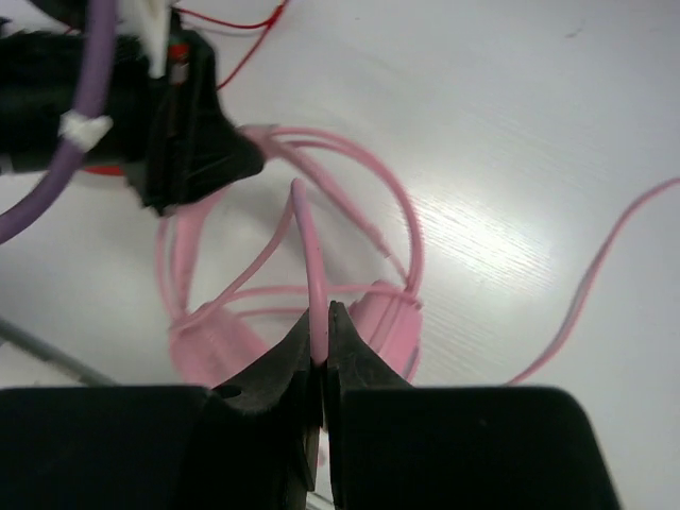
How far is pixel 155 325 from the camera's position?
38.2cm

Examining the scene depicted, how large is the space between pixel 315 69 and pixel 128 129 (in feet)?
0.822

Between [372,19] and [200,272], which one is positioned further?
[372,19]

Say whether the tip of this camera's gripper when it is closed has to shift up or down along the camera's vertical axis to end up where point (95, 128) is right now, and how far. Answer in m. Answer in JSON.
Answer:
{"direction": "up", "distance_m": 0.076}

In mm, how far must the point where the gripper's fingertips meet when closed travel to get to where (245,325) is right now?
249

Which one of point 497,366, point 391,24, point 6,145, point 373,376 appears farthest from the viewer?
point 391,24

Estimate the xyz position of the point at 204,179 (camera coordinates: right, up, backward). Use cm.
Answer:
(-8.7, 5.0, -26.6)

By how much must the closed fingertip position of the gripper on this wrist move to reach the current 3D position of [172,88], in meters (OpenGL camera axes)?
(-0.073, 0.098, -0.044)

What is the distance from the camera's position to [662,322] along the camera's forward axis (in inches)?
15.38

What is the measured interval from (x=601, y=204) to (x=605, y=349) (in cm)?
13.7

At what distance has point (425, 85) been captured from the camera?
0.408 metres

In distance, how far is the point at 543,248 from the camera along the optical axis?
0.395 m

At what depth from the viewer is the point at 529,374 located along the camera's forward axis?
384 millimetres

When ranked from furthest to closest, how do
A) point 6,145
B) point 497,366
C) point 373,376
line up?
point 497,366
point 6,145
point 373,376

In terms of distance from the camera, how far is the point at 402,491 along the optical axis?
0.096 ft

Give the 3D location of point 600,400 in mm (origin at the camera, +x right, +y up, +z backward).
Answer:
(238, -131, -383)

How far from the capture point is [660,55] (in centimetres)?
41.6

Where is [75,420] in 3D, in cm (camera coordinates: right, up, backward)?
(-2.1, -1.3, -3.2)

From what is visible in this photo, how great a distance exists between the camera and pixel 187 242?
384mm

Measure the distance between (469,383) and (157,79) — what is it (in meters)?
0.339

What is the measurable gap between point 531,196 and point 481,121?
8.6 cm

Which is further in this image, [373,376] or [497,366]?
[497,366]

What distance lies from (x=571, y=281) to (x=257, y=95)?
34.7 centimetres

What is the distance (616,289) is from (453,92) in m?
0.244

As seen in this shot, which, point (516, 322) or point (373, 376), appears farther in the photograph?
point (516, 322)

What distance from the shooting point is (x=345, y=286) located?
0.386 m

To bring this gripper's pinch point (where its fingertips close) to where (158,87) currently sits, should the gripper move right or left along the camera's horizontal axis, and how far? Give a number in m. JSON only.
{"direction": "left", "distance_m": 0.079}
